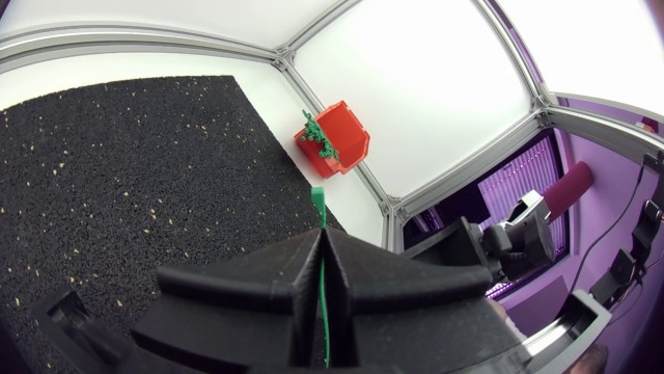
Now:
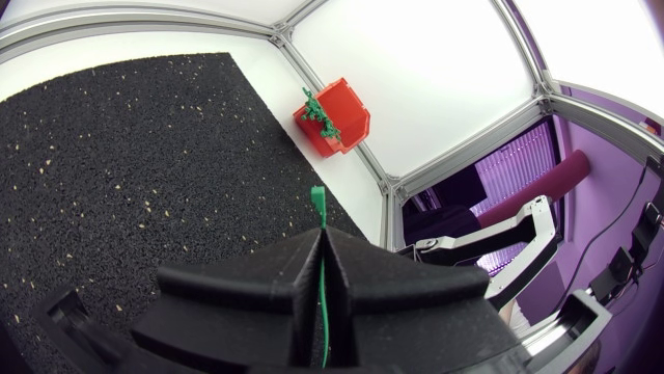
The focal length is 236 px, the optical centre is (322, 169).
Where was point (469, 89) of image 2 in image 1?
[467, 108]
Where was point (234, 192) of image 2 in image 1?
[235, 207]
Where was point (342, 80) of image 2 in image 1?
[342, 103]
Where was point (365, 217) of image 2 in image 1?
[366, 237]
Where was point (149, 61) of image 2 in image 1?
[158, 81]
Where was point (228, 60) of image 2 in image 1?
[232, 83]
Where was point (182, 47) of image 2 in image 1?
[188, 69]
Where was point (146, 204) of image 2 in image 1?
[152, 211]
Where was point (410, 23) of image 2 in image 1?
[407, 45]
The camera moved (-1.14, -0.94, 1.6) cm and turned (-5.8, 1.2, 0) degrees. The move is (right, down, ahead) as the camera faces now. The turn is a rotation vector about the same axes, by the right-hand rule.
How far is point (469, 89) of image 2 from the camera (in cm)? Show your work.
Same point in image 1: (467, 108)
Lens distortion: too large to triangulate
Depth ≈ 66.0 cm
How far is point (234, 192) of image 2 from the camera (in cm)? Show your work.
Same point in image 1: (235, 207)
Lens distortion: small
Without the rotation = (235, 207) rotated by (5.8, -1.2, 0) degrees = (230, 183)
Disparity in y = 183 - 192 = -9 px, too small to triangulate
Depth ≈ 28.3 cm
